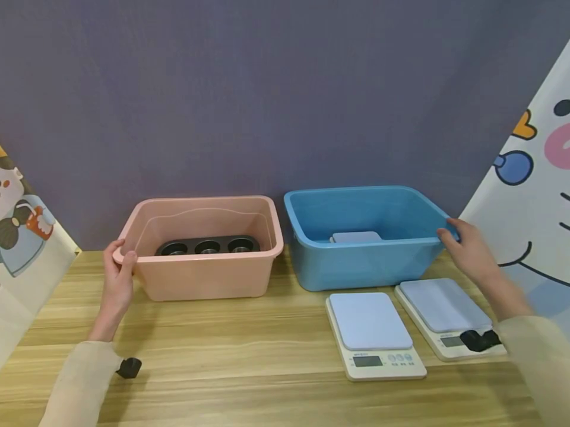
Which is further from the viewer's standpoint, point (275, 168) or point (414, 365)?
point (275, 168)

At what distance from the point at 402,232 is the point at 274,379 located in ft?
1.714

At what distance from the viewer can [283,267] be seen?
28.29 inches

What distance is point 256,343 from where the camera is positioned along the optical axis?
527mm

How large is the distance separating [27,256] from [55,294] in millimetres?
121

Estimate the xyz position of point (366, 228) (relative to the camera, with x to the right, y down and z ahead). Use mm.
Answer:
(218, 44, 792)

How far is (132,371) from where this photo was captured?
0.414 meters

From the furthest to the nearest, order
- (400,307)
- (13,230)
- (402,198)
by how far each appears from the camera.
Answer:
(402,198) → (400,307) → (13,230)

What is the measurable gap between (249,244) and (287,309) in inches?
7.69

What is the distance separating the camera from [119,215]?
614mm

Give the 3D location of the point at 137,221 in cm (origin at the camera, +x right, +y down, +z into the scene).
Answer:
(-31.9, 2.1, 56.7)

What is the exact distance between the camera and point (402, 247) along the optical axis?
590 millimetres

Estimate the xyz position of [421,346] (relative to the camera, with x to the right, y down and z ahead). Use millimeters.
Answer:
(255, 281, 563)

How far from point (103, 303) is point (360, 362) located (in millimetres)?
456

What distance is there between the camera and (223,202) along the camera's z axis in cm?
63.6

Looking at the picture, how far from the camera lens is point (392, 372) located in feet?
1.637

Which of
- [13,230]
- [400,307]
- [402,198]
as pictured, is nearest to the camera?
[13,230]

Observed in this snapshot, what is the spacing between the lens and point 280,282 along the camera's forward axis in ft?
2.203

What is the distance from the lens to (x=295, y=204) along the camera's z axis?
0.679 metres

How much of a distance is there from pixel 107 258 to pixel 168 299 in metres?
0.178

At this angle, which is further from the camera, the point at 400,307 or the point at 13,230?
the point at 400,307

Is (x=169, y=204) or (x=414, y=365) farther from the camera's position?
(x=169, y=204)

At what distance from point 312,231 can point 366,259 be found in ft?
0.613
